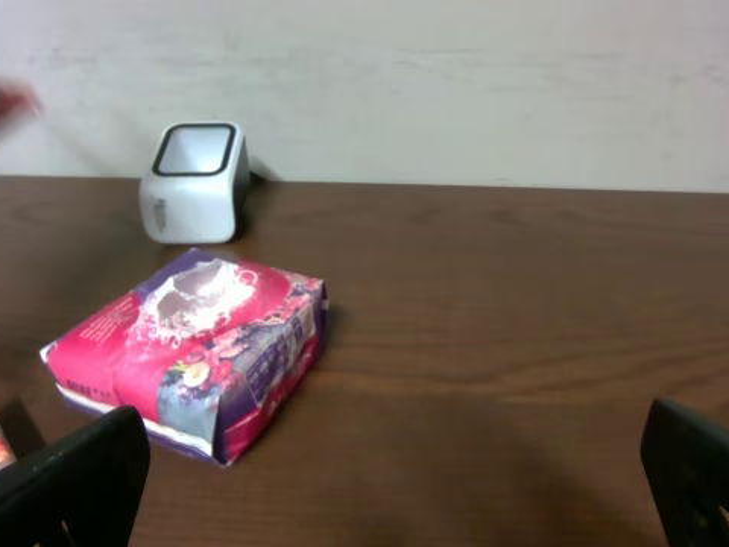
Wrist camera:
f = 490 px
Input: Quick one: depth of pixel (35, 382)? Tell me briefly.
Output: About 33.7 centimetres from the camera.
Input: Checking: how far is pixel (8, 421) from my camera right now? Tell me briefly.
Output: Estimated at 30.9 centimetres.
Input: Can you see whether pixel (356, 409) or pixel (204, 161) is farther from the camera? Tell me briefly.
Output: Probably pixel (204, 161).
Input: So how far away from us is pixel (429, 455) in this picture? Tell me briefly.
Output: 27.7 centimetres from the camera.
Input: Depth estimate for pixel (594, 67), please. Tell me briefly.
Output: Close to 52.1 centimetres.
